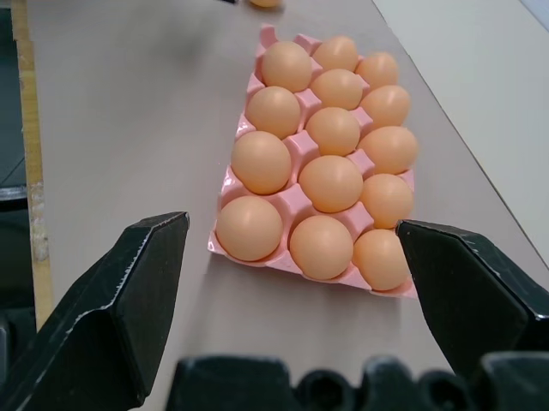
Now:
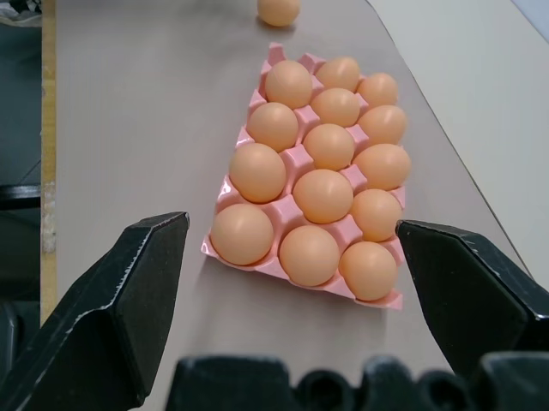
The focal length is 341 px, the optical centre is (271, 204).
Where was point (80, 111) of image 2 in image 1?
[64, 104]
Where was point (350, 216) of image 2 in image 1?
[360, 203]
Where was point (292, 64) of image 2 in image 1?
[289, 45]
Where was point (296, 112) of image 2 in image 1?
[297, 96]
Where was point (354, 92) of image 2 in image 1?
[354, 72]
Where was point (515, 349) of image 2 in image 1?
on the gripper
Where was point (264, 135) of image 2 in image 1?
[266, 122]
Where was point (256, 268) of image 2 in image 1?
[266, 264]
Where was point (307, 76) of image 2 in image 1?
[306, 57]
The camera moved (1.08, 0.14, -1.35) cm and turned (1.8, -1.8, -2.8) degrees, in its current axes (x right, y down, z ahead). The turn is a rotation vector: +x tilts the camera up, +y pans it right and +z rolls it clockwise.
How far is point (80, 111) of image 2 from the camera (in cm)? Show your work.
Match in image 1: (64, 104)
Lens distortion: small
Without the rotation = (64, 104) rotated by (-1.8, 1.8, 2.8) degrees = (85, 108)
Shift in x = 85 − 80 = 5 px, too small to triangulate
Estimated depth ≈ 26.1 cm
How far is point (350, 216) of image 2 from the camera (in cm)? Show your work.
Match in image 1: (360, 203)
Lens distortion: small
Without the rotation = (360, 203) rotated by (-1.8, 1.8, 2.8) degrees = (371, 218)
Shift in x = 371 − 350 = 21 px
Pixels from centre = 371 − 271 = 100 px
Depth = (focal length × move right − pixels from centre × move ahead) / shift = (341 × 1.08 − 100 × (-1.35)) / 21 = (368.28 − (-135)) / 21 = 503.28 / 21 = 24.0 cm
